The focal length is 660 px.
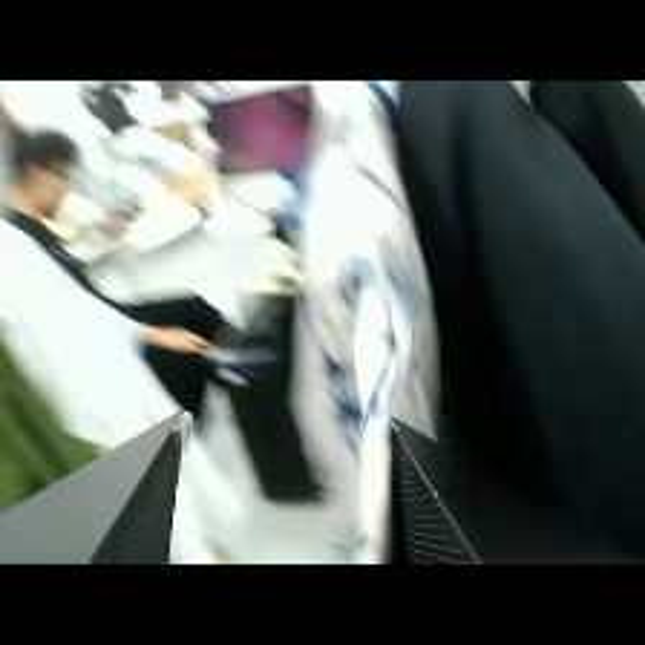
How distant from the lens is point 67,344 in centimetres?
70.2

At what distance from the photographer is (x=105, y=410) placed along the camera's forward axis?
716mm

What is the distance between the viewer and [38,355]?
663 millimetres

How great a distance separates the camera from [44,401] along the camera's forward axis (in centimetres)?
65.0
